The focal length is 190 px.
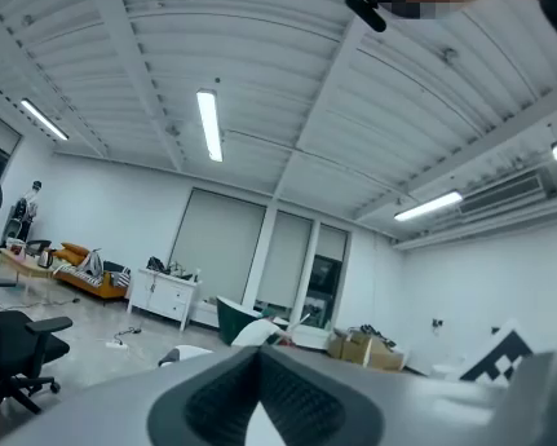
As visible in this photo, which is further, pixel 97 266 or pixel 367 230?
pixel 367 230

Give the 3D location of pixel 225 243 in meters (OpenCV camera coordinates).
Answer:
(-0.983, 0.378, 3.505)

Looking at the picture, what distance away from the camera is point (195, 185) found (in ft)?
11.751

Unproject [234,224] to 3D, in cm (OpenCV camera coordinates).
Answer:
(-83.3, 1.6, 364.0)

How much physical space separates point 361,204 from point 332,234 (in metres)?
0.840

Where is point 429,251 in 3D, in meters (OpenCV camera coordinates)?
(3.158, 0.498, 3.574)

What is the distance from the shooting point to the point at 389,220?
12.366 ft

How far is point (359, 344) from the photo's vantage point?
8.017ft

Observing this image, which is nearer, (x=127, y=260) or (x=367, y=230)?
(x=127, y=260)

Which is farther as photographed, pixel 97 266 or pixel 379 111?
pixel 97 266

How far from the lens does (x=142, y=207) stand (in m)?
3.197

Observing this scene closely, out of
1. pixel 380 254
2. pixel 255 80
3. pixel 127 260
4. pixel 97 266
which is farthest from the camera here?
pixel 380 254

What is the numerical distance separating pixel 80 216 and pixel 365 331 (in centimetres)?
560.8

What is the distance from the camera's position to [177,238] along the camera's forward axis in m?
3.299

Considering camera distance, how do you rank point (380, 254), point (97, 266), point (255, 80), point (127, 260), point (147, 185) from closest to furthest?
1. point (255, 80)
2. point (97, 266)
3. point (127, 260)
4. point (147, 185)
5. point (380, 254)

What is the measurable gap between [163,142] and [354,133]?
256.3 cm

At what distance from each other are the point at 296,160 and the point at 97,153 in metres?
3.855

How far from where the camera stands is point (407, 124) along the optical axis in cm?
181.3

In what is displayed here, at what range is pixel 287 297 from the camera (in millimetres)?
3485

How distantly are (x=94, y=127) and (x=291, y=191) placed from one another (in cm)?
380.1

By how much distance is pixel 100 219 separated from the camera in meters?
2.895

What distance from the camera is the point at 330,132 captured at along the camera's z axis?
221.5 centimetres

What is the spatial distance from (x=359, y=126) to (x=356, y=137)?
186 mm
